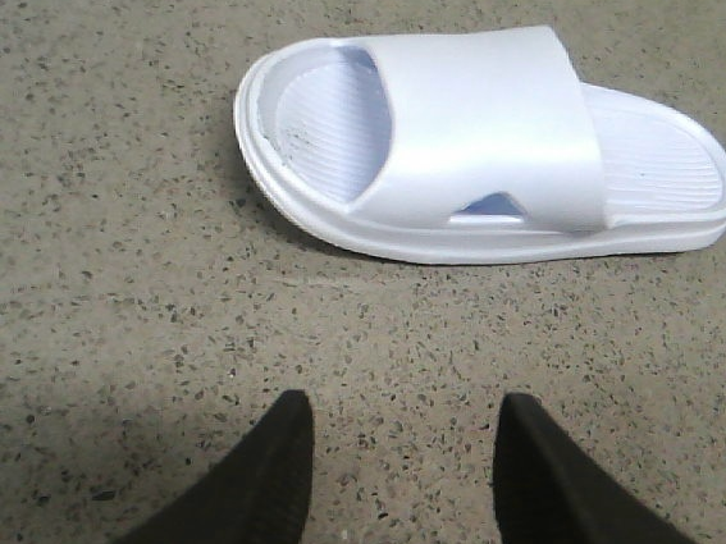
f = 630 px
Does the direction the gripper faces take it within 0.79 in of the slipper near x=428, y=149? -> no
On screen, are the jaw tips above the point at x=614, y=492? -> yes
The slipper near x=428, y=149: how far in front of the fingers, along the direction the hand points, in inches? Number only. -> 4.5
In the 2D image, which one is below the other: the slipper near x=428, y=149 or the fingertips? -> the fingertips
